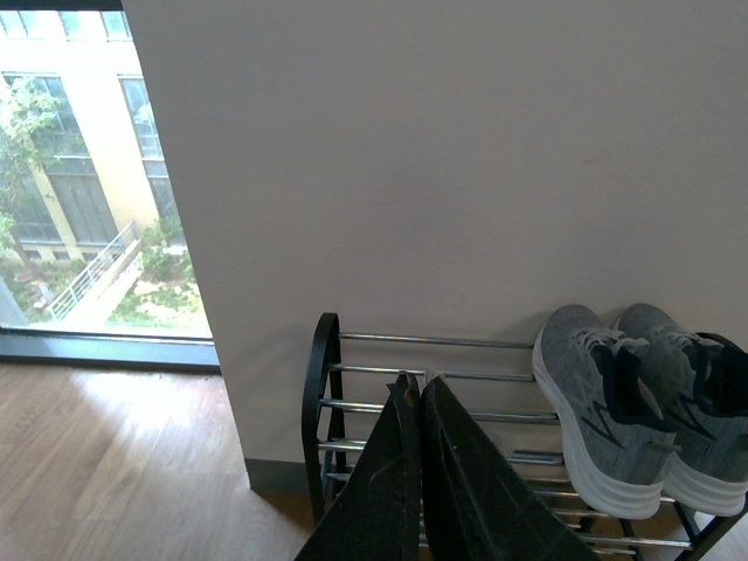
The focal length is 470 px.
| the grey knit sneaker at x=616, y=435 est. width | 90 mm |
